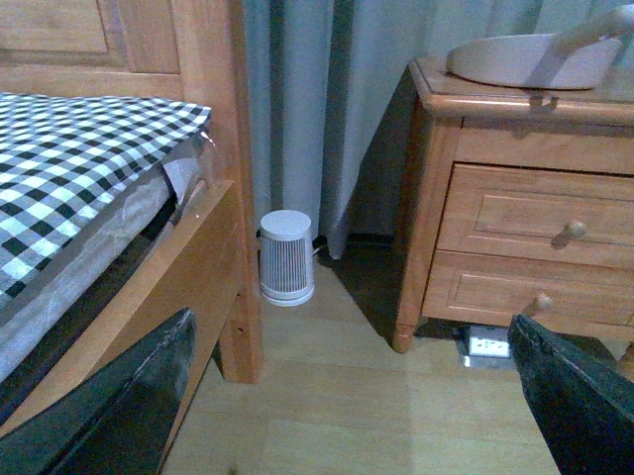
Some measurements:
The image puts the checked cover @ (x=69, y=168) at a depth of 265 millimetres.
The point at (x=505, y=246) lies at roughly 618 millimetres from the camera.
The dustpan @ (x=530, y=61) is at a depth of 524 millimetres.
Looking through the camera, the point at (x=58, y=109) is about 390 millimetres away.
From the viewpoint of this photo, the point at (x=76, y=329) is 264 millimetres away.
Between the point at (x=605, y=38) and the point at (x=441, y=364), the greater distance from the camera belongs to the point at (x=441, y=364).
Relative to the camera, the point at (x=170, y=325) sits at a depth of 90 millimetres.
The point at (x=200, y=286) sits 398 millimetres from the camera.
